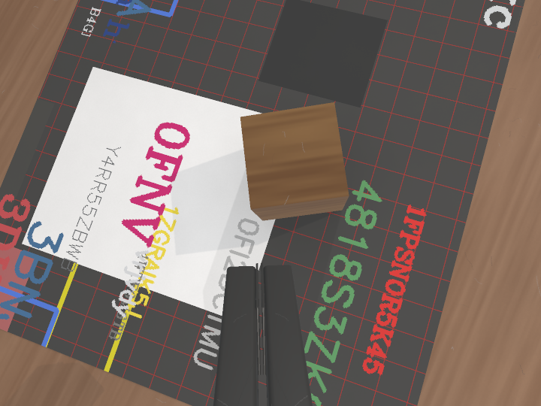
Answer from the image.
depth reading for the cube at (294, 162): 7 inches
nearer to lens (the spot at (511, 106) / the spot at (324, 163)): the spot at (324, 163)
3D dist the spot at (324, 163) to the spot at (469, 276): 4 inches
